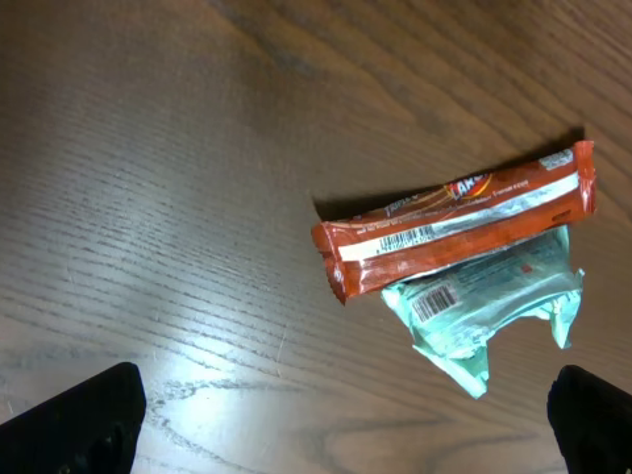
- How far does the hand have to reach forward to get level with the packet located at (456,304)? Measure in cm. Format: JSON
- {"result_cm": 13.3}
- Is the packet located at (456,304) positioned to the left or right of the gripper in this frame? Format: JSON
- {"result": "right"}
